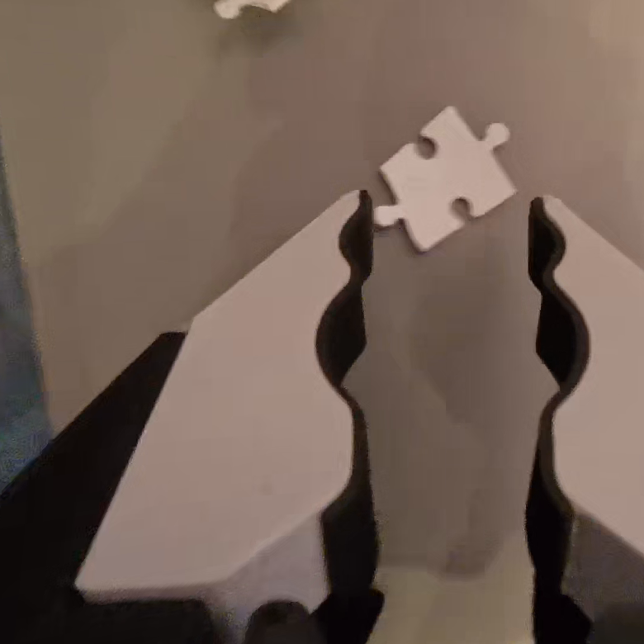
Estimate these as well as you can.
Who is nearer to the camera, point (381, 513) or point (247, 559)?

point (247, 559)

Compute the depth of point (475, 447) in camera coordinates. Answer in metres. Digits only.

0.17

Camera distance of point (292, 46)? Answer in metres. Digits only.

0.18

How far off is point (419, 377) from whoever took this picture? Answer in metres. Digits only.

0.18

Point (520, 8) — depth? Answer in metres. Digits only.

0.16

